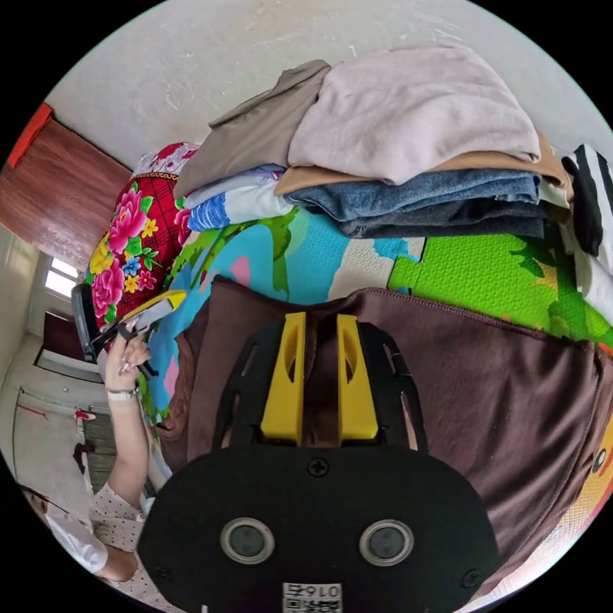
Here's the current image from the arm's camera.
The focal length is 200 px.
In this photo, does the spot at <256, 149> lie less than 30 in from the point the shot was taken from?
Yes

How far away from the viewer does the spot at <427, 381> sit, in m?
0.195 m

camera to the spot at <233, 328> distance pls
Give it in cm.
37.8 cm

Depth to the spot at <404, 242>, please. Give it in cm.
27.4 cm

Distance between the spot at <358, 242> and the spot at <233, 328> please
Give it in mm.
287 mm

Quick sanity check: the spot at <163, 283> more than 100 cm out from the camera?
No

